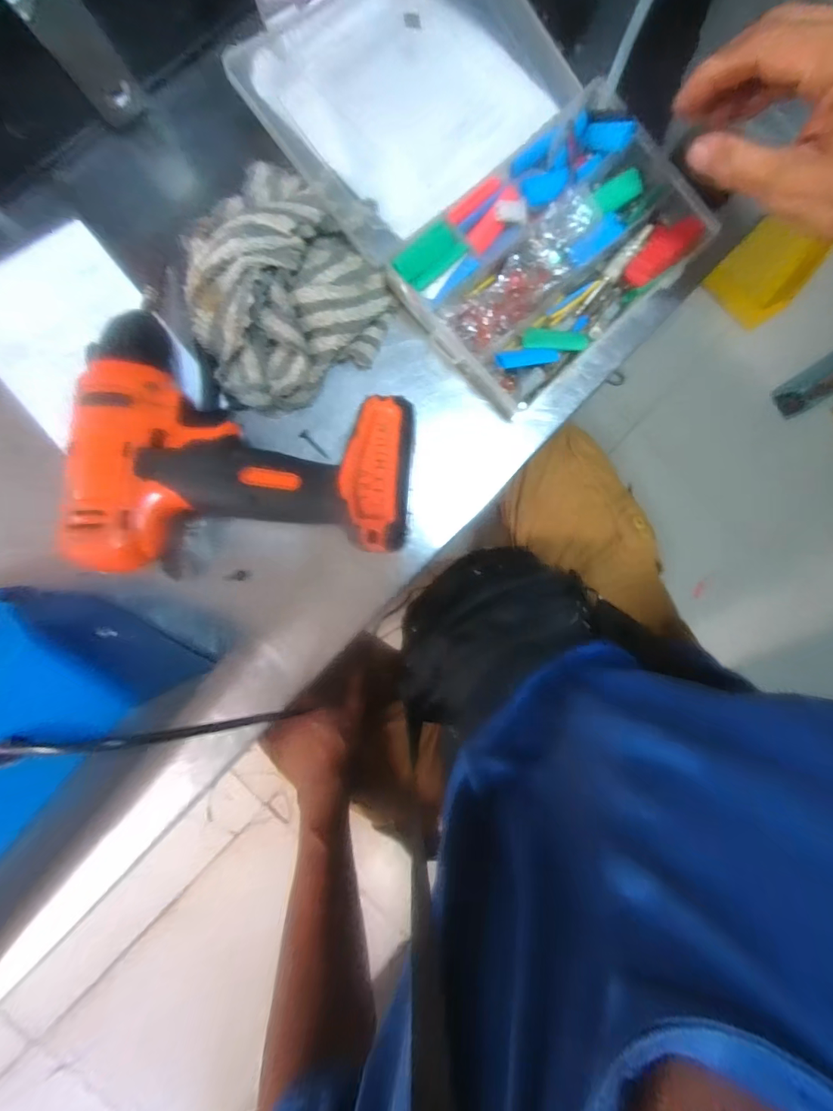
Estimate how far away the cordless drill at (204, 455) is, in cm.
25.9
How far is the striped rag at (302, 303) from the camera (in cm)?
27.7
